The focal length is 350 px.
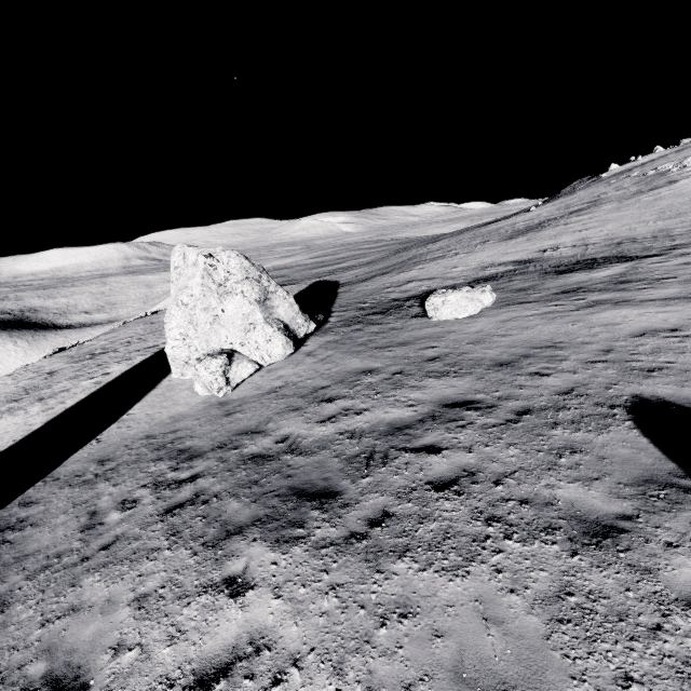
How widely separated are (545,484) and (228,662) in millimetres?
5157

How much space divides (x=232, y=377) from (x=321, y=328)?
6.44 m

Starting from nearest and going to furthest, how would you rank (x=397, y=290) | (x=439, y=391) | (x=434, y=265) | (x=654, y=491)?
(x=654, y=491) → (x=439, y=391) → (x=397, y=290) → (x=434, y=265)

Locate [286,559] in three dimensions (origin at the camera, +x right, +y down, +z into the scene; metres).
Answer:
(-0.90, 3.26, 5.26)

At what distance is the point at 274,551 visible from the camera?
5.45m

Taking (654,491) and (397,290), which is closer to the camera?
(654,491)

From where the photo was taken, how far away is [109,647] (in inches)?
194

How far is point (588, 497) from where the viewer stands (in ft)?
17.2

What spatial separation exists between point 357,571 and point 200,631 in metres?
2.25

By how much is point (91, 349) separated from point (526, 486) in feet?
135

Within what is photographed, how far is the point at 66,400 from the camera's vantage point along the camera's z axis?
70.3 feet

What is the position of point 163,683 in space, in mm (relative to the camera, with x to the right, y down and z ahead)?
(-2232, 4152, 4238)

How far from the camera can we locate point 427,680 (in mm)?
3580

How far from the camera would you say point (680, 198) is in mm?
28219

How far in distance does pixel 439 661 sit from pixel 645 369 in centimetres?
812

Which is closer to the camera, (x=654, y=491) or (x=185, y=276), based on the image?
(x=654, y=491)

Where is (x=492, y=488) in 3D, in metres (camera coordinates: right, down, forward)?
(2.46, 2.38, 5.76)

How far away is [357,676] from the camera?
3730 mm

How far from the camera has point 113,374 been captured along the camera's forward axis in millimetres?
23594

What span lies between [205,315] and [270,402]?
5.02 meters

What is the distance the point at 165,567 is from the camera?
5.97 metres

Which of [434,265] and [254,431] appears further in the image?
[434,265]

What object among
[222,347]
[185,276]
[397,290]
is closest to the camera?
[222,347]
